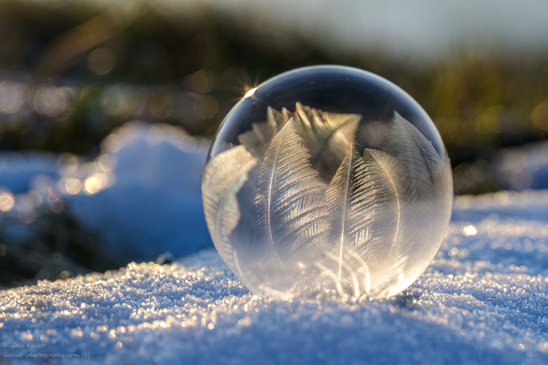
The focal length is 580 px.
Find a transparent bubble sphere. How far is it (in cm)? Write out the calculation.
Position in the image: (327, 186)
Edge pixels: (202, 184), (452, 190)
Span in pixels = √((452 - 202)² + (190 - 184)²) = 250 px
Physical span ≈ 5.0 cm
Depth = focal length · physical span / span in pixels = 580 · 5.0 / 250 = 11.6 cm
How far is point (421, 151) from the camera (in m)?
0.12
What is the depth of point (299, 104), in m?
0.12
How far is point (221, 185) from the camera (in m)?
0.12
